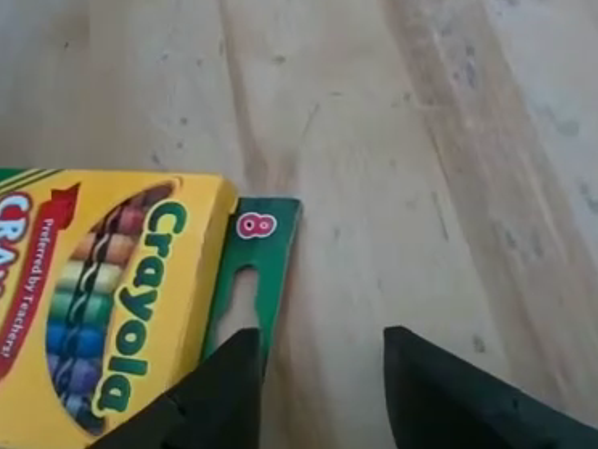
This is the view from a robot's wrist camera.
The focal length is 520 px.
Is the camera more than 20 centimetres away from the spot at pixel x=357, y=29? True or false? False.
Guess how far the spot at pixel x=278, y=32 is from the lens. 13.3 centimetres.
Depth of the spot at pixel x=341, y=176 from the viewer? 11.6 centimetres.
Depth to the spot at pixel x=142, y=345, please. 10.1 centimetres.
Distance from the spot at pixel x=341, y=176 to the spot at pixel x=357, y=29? 3.8 centimetres.
